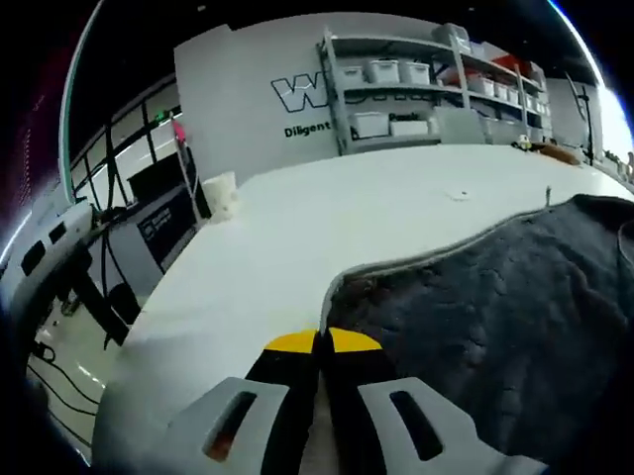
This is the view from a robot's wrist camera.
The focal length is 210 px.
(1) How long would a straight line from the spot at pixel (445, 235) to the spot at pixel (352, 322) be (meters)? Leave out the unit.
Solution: 0.152
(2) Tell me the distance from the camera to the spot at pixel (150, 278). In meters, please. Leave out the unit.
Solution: 1.346
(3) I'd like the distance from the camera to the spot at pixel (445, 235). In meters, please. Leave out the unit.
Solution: 0.202
